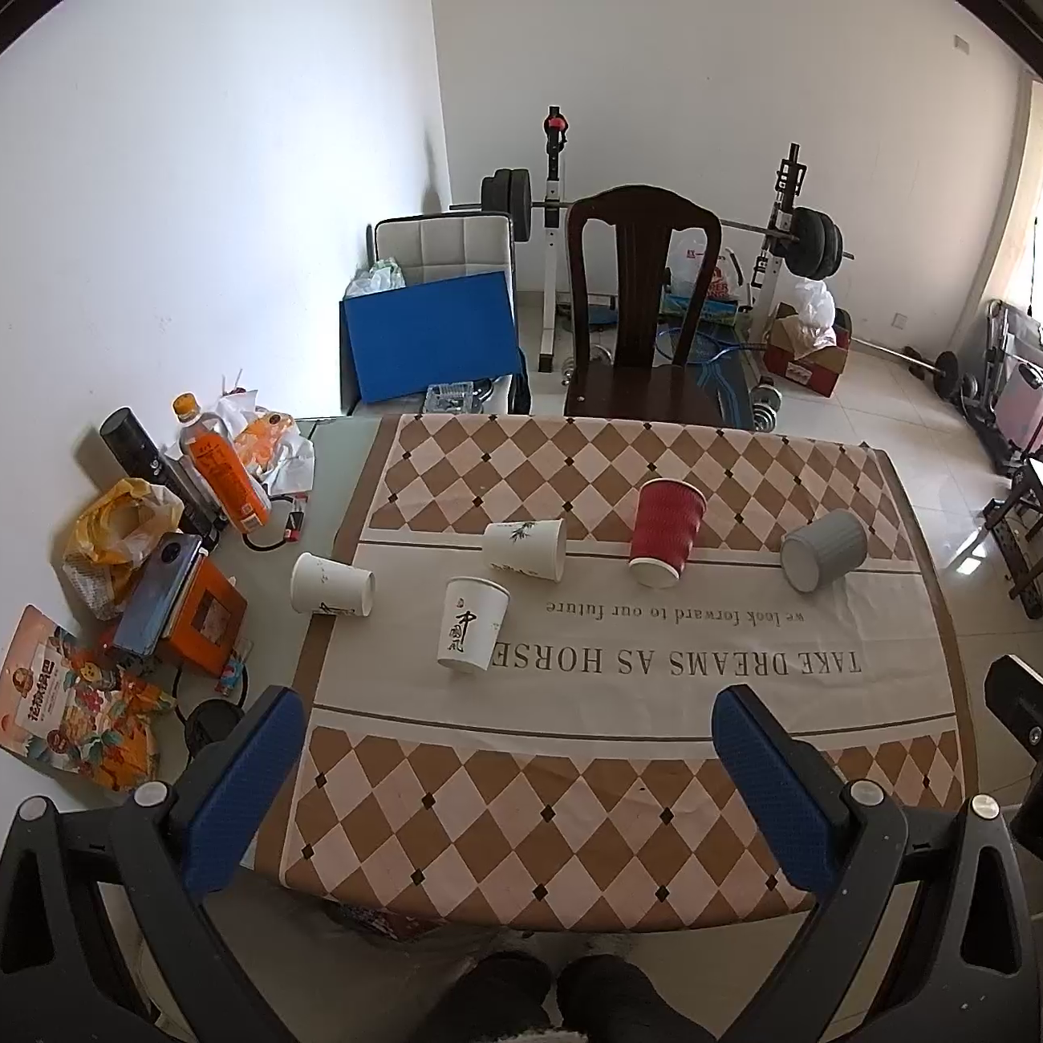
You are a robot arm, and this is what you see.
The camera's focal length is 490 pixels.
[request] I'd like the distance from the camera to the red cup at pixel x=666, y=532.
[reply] 54.3cm
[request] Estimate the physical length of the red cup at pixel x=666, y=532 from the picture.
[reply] 13.0cm
